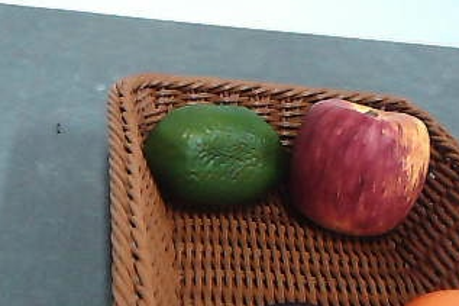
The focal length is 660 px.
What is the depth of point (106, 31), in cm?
67.4
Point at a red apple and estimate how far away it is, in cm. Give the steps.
Location: (361, 157)
Edges: (293, 155), (423, 184)
Span in the image = sqrt((423 - 293)^2 + (184 - 155)^2) = 133 px
True span: about 6.8 cm
Distance from the camera = focal length * true span / span in the image = 660 * 6.8 / 133 = 33.7 cm
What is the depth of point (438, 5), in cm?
73.4
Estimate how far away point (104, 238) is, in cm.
36.3
